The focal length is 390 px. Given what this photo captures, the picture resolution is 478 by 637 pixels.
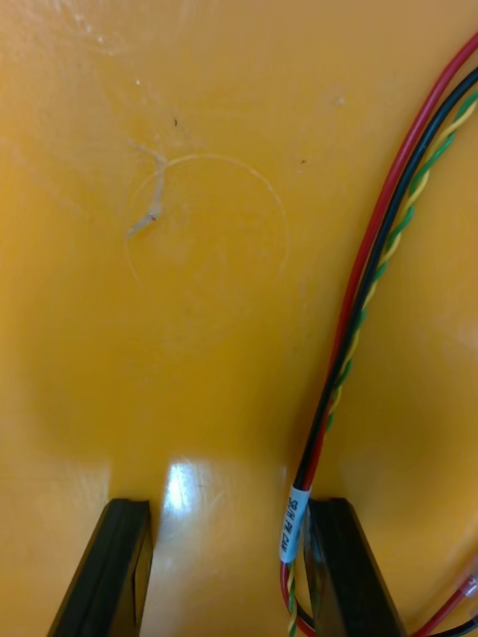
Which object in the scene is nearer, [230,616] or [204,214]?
[204,214]

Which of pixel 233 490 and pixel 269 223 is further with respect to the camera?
pixel 233 490

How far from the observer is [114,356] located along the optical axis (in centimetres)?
8.4

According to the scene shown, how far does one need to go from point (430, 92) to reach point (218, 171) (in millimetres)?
40

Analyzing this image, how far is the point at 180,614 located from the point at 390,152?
0.425ft

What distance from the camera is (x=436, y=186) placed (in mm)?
74

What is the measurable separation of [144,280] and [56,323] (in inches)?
0.83

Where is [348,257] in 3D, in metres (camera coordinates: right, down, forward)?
(0.023, -0.012, 0.078)

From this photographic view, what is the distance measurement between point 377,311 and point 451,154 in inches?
1.26

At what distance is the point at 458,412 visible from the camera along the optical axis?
90mm

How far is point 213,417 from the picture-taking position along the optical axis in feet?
0.294

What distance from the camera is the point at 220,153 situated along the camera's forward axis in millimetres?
71

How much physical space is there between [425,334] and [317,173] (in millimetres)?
41

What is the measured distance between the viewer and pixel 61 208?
0.074m

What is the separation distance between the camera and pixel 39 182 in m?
0.072

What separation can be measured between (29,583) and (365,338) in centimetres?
11.0

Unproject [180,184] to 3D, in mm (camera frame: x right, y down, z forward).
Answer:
(-9, -25, 73)

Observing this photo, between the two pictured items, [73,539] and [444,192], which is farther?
[73,539]

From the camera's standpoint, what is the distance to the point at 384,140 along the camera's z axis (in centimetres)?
7.1

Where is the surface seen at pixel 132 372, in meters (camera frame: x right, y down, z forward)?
(-0.021, 0.012, 0.085)

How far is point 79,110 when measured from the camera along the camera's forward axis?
2.69 inches
